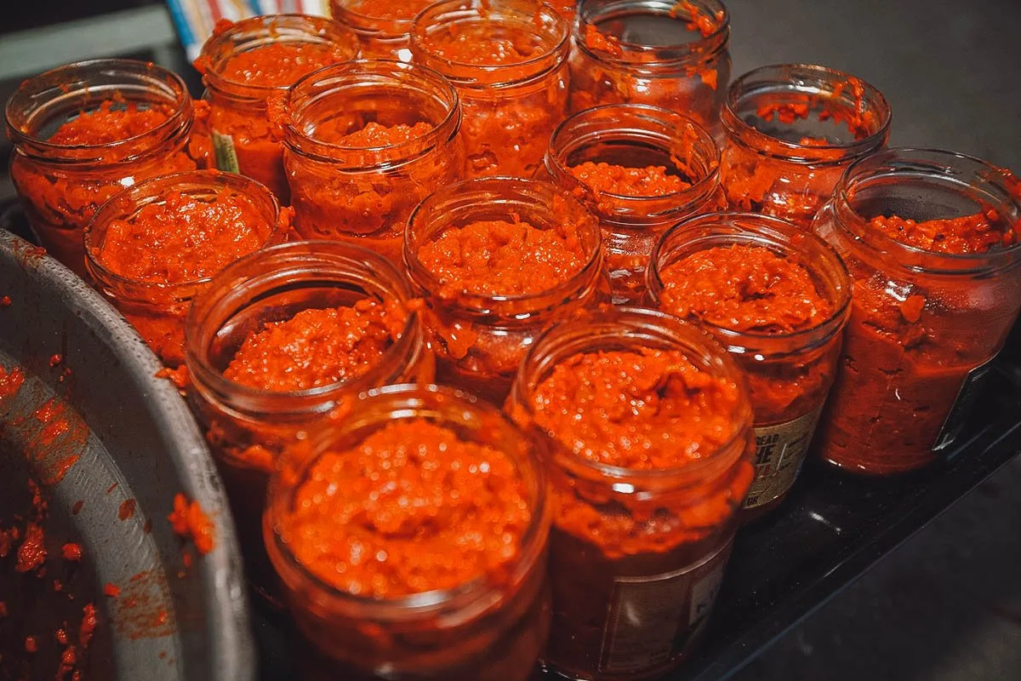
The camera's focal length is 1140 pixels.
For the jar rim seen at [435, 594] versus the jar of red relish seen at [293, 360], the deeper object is the jar of red relish.
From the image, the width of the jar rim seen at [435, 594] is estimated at six centimetres.
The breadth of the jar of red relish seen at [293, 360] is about eight centimetres.
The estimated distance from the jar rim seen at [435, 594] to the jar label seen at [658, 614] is ten centimetres.
